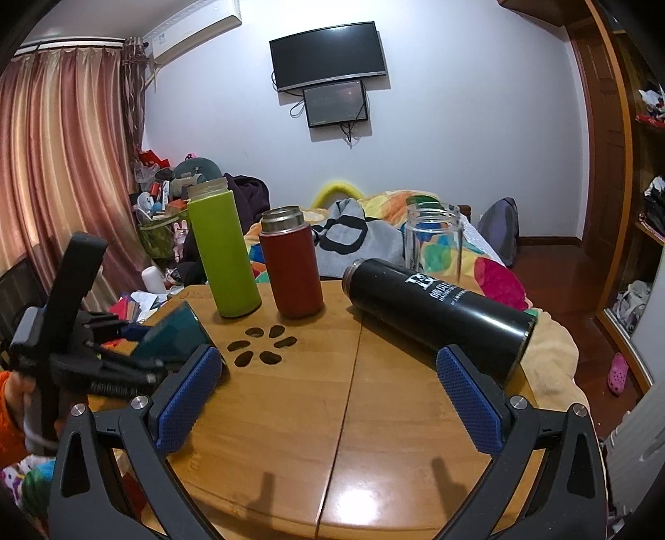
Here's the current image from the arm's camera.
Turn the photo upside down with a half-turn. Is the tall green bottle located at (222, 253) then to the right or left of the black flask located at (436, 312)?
right
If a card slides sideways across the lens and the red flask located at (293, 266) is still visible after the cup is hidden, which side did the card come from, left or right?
left
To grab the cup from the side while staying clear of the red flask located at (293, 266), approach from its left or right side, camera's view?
left
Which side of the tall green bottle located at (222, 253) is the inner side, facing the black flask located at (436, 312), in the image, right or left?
right
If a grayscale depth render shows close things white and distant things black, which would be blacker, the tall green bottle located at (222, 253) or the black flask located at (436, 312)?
the tall green bottle
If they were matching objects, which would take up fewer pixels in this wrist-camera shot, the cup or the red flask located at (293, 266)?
the red flask
